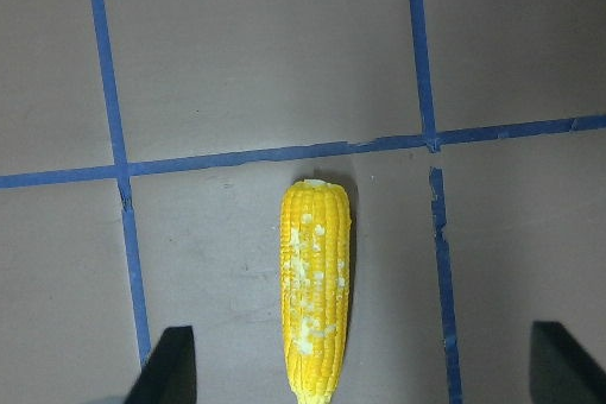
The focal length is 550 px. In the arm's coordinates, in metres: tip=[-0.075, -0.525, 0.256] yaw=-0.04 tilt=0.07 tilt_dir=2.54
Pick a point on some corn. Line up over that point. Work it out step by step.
Corn: pixel (316, 221)
Spot straight below the gripper: (353, 192)
Gap right in the picture ≈ -0.026 m
Gap up in the picture ≈ -0.012 m
Picture right, in the arm's axes = (cos(yaw), sin(yaw)) = (cos(-0.04), sin(-0.04)) = (0.999, -0.040)
Picture up, in the arm's axes = (-sin(yaw), cos(yaw)) = (0.040, 0.999)
Move = gap right × picture right + gap up × picture up = -0.026 × (0.999, -0.040) + (-0.012) × (0.040, 0.999) = (-0.026, -0.011) m
New position = tip + move = (-0.075, -0.525) + (-0.026, -0.011) = (-0.101, -0.536) m
Distance to move = √((-0.026)² + (-0.011)²) = 0.028 m
Lined up to begin with (within 0.02 m)? 0.028 ≥ 0.02, so no
